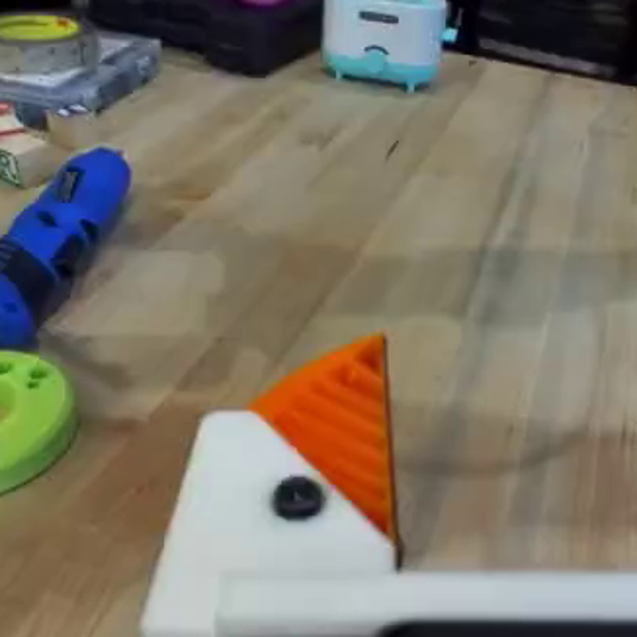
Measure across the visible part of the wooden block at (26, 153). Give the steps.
Physical size: about 4.0 cm
Opposite edges: (26, 133), (26, 186)
Size in the image = 186 - 133 = 53 px
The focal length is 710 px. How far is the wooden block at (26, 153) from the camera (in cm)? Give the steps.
Depth = focal length * physical size / size in the image = 710 * 4.0 / 53 = 53.6 cm
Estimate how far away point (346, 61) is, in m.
0.795
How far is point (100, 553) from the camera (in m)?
0.308
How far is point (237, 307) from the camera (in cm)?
45.6
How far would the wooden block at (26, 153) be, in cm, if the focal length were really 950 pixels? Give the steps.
Depth = focal length * physical size / size in the image = 950 * 4.0 / 53 = 71.7 cm
